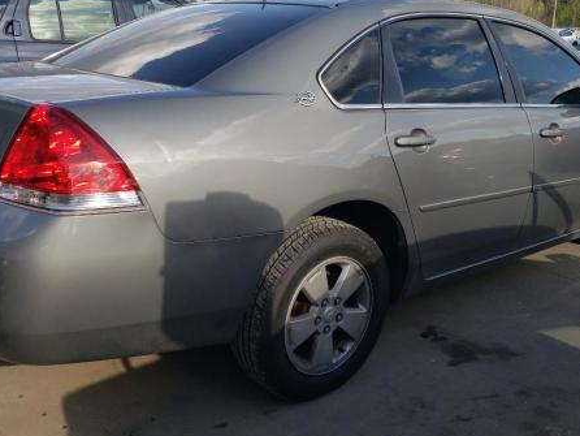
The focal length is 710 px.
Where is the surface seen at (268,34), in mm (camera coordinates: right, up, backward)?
(-89, 757, -2895)

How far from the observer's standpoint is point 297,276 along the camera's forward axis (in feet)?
8.80

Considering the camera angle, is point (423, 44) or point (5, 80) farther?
point (423, 44)

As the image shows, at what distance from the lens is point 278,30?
291 centimetres

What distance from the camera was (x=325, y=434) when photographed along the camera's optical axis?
2712 mm

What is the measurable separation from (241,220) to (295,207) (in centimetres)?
24

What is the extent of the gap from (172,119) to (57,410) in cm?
127

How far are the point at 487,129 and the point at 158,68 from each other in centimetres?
160

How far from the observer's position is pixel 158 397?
2.93 metres

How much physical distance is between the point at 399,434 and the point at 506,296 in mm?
1670

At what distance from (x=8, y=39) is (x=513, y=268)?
186 inches

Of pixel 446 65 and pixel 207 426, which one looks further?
pixel 446 65

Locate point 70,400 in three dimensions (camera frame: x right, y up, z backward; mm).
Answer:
(-879, -729, -2878)

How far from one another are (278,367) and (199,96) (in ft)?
3.48

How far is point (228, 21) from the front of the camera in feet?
10.5

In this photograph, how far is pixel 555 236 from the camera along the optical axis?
4.14m

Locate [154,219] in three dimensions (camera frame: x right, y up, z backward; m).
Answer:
(-0.44, 0.00, -2.32)

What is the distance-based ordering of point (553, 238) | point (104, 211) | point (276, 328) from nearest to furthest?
point (104, 211) < point (276, 328) < point (553, 238)

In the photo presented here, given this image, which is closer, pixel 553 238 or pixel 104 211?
pixel 104 211

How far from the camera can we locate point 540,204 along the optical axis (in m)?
3.83

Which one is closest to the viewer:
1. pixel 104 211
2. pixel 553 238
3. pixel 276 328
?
pixel 104 211

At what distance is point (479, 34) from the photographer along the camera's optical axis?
3.62m

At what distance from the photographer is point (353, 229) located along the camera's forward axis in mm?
2905
